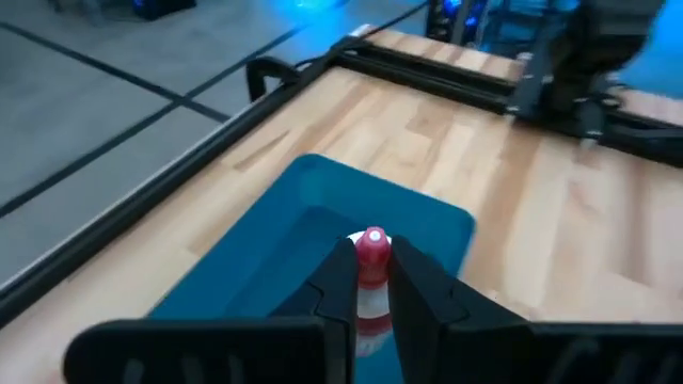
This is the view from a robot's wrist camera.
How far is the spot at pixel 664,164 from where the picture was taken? 45.0cm.
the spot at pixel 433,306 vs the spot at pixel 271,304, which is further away The spot at pixel 271,304.
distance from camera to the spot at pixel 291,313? 6.1cm.
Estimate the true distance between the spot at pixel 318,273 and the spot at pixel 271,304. 25.8cm.
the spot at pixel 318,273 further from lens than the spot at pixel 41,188 No.
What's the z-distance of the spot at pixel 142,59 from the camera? 244.1cm.
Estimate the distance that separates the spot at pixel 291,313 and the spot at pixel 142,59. 294.6cm.
